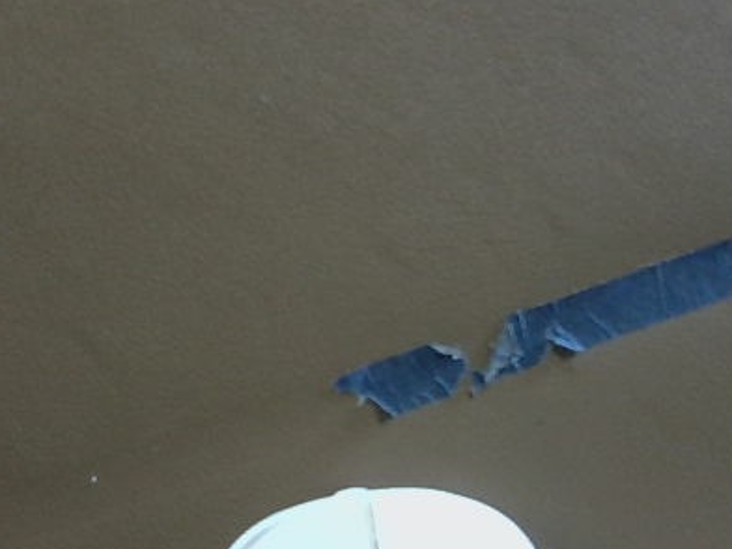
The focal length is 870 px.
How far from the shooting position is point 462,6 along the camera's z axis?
151 mm

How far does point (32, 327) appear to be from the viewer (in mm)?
145

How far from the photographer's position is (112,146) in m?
0.146

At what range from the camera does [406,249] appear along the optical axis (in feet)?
0.491

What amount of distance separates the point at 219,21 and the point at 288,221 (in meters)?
0.035

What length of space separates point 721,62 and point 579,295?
4.7 cm

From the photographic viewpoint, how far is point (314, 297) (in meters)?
0.149

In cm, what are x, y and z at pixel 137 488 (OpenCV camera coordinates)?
(-3.9, 3.7, 14.6)

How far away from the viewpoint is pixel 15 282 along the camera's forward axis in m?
0.145

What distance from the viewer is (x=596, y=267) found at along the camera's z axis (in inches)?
5.99

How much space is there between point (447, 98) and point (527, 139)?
15 mm

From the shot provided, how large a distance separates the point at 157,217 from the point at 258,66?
0.030m

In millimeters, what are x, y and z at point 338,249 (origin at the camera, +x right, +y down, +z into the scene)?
(-5, -4, 149)

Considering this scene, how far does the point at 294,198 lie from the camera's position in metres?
0.148

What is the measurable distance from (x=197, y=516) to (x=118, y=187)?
58 millimetres

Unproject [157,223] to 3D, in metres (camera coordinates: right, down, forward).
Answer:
(-0.035, -0.009, 0.147)

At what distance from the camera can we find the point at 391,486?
0.149 metres

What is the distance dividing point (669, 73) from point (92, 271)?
104 mm
